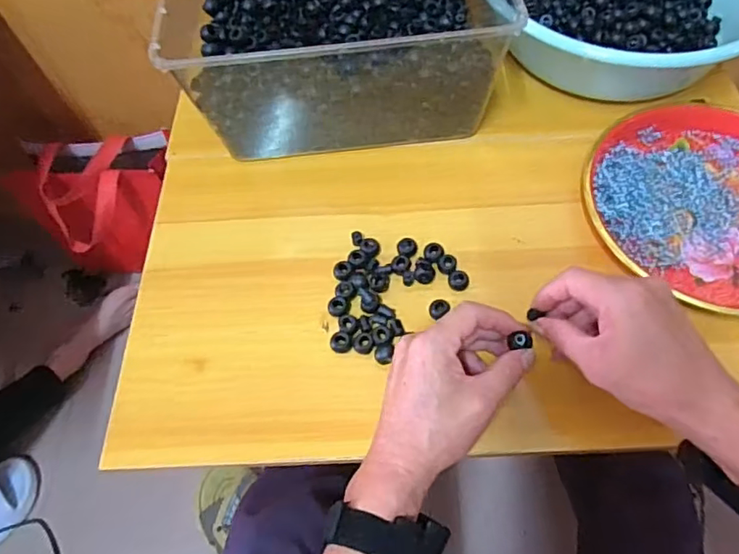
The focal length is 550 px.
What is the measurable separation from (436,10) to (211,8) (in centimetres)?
22.4

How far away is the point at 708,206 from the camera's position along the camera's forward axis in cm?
47.4

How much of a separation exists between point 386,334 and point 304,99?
0.21 m

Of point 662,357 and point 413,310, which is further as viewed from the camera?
point 413,310

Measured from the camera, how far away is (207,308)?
0.47 meters

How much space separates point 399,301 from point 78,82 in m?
0.63

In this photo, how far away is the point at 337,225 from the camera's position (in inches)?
20.12

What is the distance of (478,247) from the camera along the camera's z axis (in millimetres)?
480

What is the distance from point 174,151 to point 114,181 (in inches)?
11.33

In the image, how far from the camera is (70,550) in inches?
32.73

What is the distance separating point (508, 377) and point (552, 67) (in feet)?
1.12

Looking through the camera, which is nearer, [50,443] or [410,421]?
[410,421]

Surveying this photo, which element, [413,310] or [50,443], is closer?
[413,310]

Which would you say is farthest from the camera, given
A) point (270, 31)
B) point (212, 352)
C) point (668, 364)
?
point (270, 31)

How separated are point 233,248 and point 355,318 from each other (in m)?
0.13

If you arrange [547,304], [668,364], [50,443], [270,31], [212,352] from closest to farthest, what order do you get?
[668,364] < [547,304] < [212,352] < [270,31] < [50,443]

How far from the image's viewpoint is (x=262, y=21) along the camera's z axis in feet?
1.73

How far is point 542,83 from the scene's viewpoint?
21.87 inches

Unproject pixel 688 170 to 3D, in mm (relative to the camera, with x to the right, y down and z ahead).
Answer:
(293, -99, 488)

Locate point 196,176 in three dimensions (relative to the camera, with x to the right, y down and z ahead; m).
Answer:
(-0.172, -0.102, 0.548)

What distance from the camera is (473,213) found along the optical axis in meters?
0.50

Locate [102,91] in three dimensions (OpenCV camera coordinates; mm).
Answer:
(-396, -279, 814)

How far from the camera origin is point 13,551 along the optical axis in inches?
32.43
